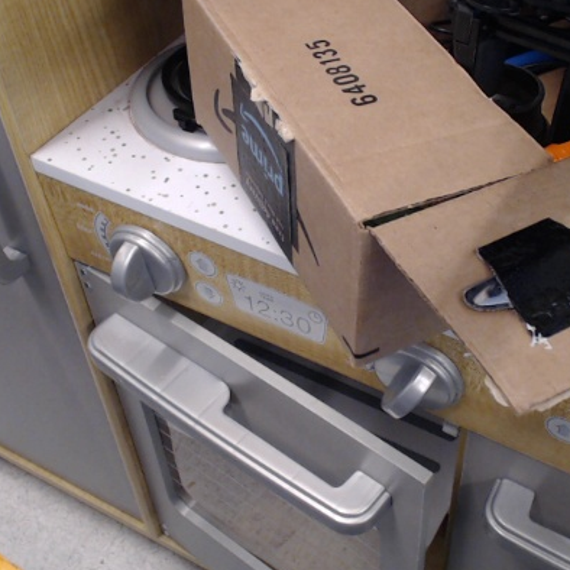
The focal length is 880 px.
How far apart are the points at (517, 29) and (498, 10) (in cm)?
1.5
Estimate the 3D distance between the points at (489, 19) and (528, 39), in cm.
2.3
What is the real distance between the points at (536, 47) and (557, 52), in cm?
1.2
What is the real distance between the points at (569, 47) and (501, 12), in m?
0.040
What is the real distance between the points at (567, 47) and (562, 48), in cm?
0.3
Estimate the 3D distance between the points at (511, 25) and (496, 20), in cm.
0.8
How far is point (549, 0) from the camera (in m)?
0.393
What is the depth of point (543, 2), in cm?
39.4
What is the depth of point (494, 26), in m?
0.425
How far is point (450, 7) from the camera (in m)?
0.435
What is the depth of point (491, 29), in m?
0.426
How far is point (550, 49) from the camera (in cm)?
41.1
